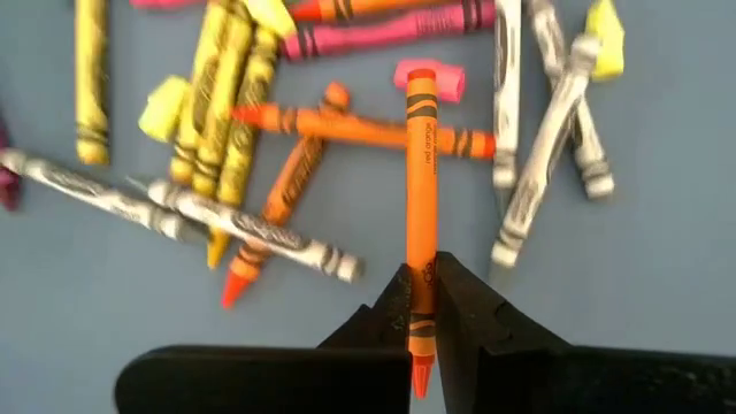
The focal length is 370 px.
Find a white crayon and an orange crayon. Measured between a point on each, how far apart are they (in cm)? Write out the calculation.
White crayon: pixel (573, 81), depth ≈ 12.0 cm
Orange crayon: pixel (422, 86), depth ≈ 10.3 cm
Gap across the image ≈ 5.2 cm
Depth gap = 12.0 − 10.3 = 1.7 cm
Distance = √(gap across the image² + depth gap²) = √(5.2² + 1.7²) = 5.5 cm
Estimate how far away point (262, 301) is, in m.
0.142
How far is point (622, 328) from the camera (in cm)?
13.3
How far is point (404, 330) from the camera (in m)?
0.064
